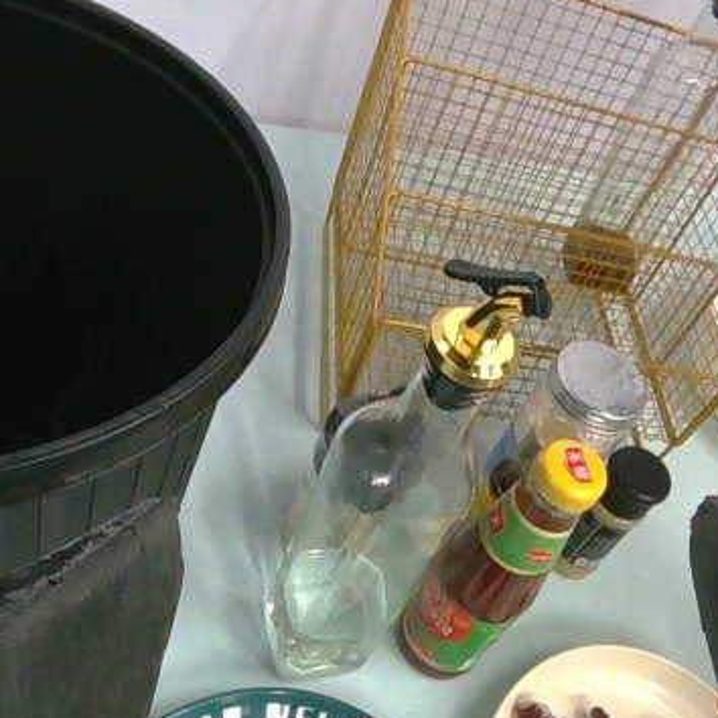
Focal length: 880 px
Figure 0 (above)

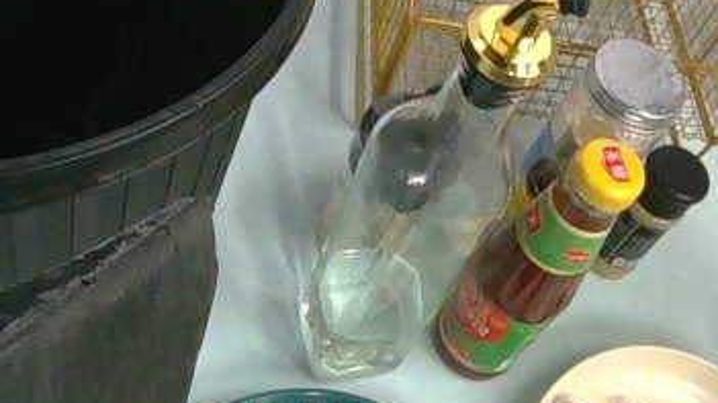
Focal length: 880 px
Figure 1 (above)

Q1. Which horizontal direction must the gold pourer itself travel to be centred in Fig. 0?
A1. left

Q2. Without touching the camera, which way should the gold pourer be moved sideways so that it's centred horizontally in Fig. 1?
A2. left

